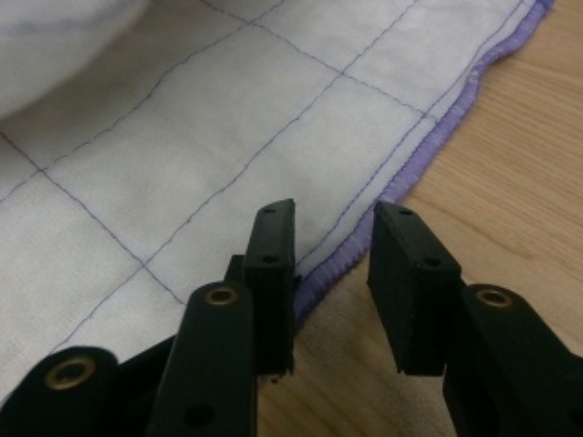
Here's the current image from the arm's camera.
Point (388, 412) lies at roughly 96 millimetres from the camera.
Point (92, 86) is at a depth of 145 millimetres.
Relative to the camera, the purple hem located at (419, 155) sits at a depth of 131 millimetres.
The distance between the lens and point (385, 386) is 98 millimetres.
